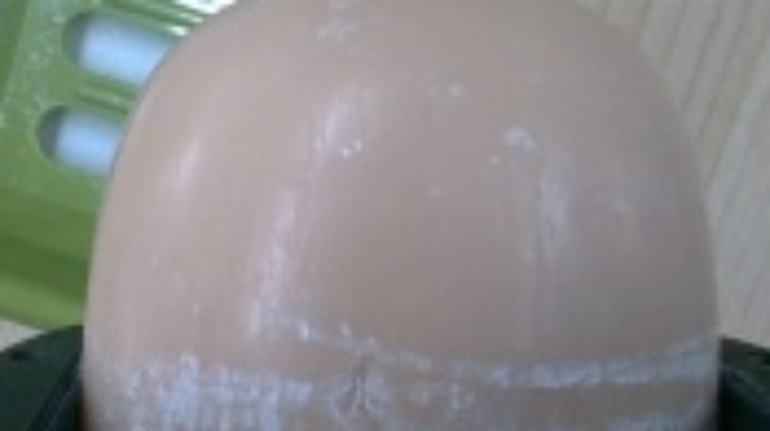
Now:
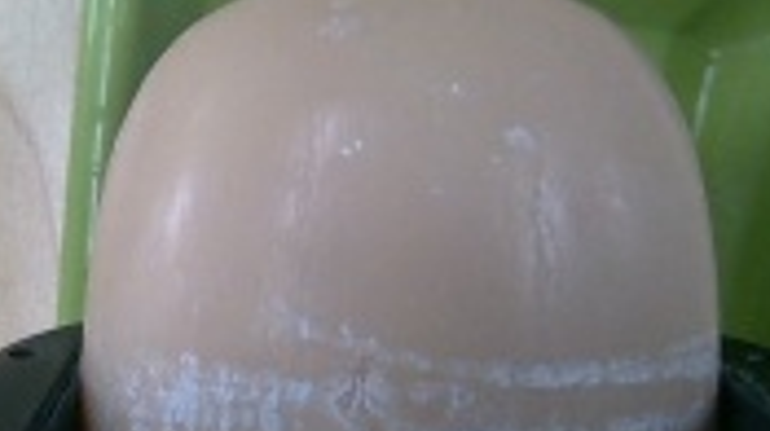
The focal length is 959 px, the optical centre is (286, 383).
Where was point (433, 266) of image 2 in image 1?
moved
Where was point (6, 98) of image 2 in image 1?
out of view
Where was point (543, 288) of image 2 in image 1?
moved
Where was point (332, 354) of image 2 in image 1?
moved
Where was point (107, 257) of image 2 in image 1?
on the gripper
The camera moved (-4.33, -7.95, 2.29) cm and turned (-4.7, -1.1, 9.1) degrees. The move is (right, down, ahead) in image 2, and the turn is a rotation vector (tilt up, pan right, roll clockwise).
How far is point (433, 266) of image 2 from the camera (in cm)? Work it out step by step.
Match in image 1: it moved, so can't triangulate
Depth ≈ 6.5 cm
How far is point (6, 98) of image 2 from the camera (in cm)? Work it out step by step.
Match in image 1: out of view, so can't triangulate
Depth ≈ 14.0 cm
